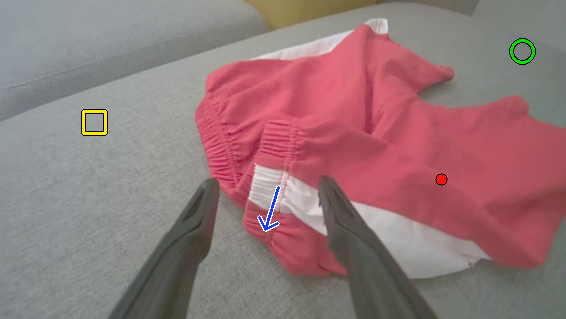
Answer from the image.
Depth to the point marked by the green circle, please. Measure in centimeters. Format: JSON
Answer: {"answer_cm": 38.0}
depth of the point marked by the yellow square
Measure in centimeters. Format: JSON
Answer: {"answer_cm": 21.5}
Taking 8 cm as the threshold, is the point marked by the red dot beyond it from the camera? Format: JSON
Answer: {"answer": true}
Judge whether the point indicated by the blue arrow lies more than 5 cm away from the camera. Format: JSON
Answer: {"answer": true}
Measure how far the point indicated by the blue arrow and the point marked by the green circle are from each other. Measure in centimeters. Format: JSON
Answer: {"answer_cm": 48.2}
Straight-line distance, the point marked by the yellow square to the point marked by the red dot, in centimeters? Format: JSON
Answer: {"answer_cm": 26.4}
